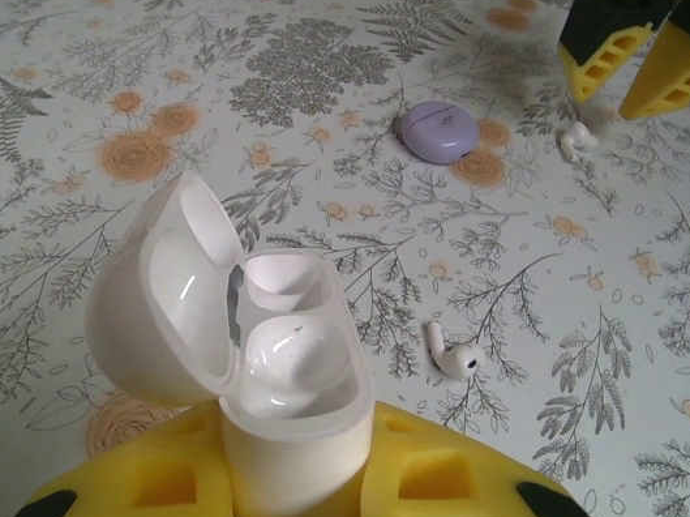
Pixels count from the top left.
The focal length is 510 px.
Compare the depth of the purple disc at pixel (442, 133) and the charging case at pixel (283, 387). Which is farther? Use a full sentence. Between the purple disc at pixel (442, 133) and the charging case at pixel (283, 387), the one lying at greater depth is the purple disc.
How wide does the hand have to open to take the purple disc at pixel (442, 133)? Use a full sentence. From the image, the width of the purple disc at pixel (442, 133) is estimated at 48 mm.
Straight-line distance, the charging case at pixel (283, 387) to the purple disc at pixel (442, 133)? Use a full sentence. The 3D distance between the charging case at pixel (283, 387) and the purple disc at pixel (442, 133) comes to 285 mm.
